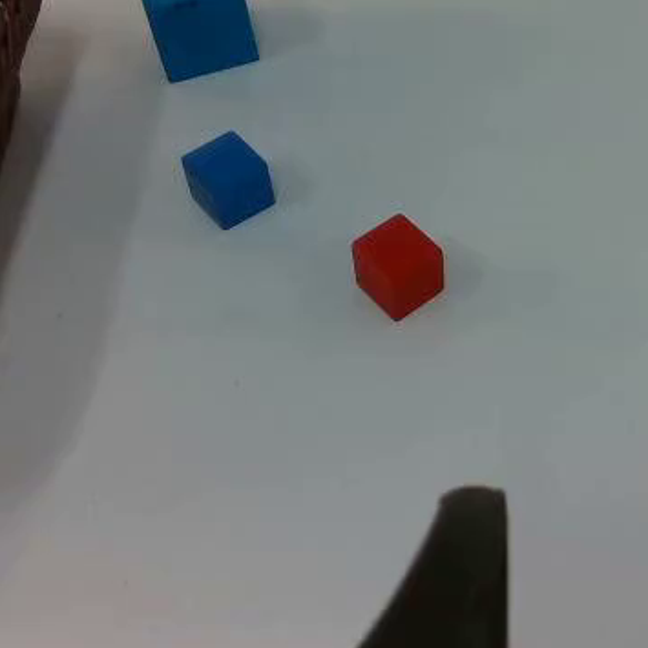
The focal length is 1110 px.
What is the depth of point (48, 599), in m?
0.410
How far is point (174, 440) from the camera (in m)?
0.452
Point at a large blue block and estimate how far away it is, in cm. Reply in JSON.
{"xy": [194, 6], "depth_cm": 56.9}
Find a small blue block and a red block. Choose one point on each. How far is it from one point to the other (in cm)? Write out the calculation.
Small blue block: at (229, 179), depth ≈ 51.1 cm
Red block: at (397, 265), depth ≈ 47.4 cm
Offset across the image ≈ 8.9 cm
Depth offset = 51.1 - 47.4 = 3.7 cm
Straight-line distance = sqrt(offset across the image^2 + depth offset^2) = sqrt(8.9^2 + 3.7^2) = 9.6 cm
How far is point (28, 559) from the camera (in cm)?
42.1
